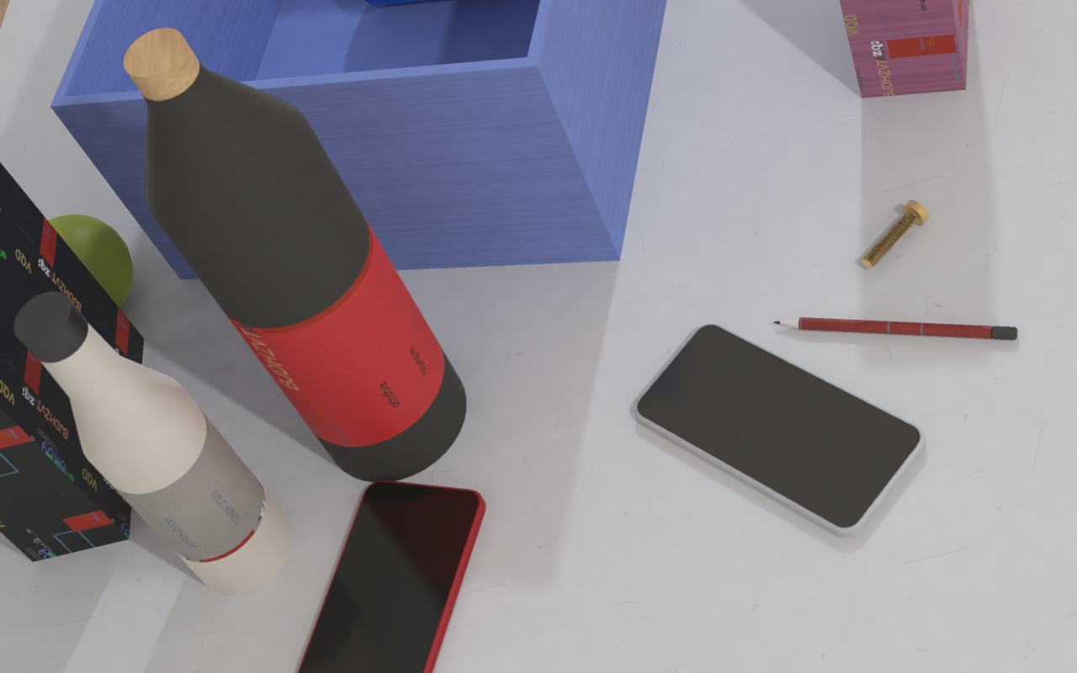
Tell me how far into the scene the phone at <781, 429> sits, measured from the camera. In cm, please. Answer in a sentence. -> The photo places the phone at <781, 429> at a depth of 95.4 cm.
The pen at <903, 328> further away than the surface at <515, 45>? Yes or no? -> no
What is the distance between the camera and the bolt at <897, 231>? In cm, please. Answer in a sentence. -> Seen from the camera, the bolt at <897, 231> lies at a depth of 100.4 cm.
